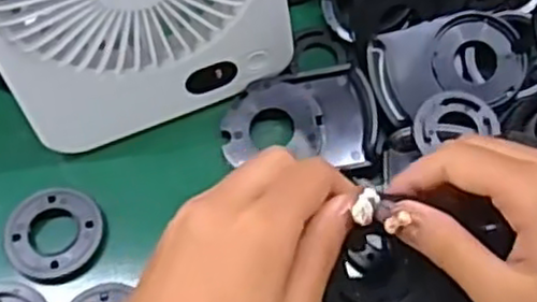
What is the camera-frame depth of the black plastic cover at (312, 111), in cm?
38.6
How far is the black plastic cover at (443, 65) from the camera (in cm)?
40.3
